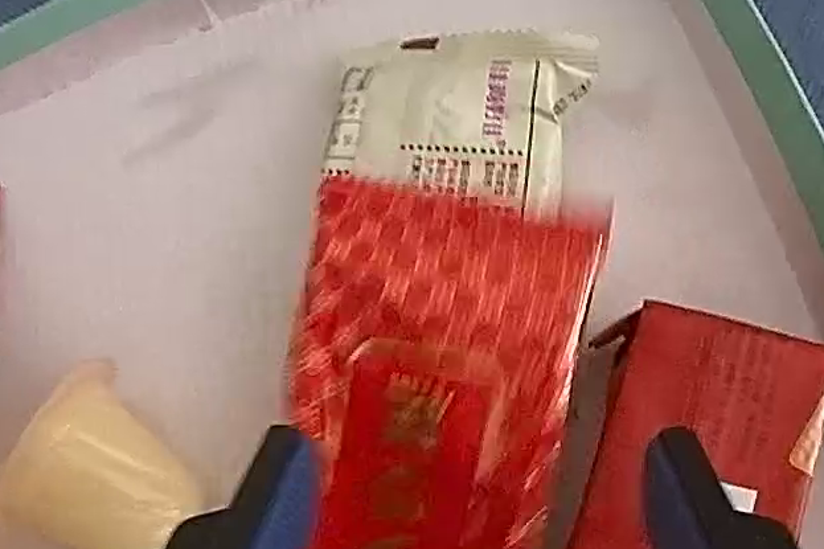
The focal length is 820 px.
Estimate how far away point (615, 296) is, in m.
0.18
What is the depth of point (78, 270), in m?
0.20
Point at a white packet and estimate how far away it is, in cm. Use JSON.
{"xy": [460, 113], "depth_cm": 17.6}
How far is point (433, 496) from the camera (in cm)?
14.2
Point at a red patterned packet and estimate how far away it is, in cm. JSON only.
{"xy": [439, 327], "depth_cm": 15.3}
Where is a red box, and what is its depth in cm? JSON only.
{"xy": [747, 386], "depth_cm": 14.1}
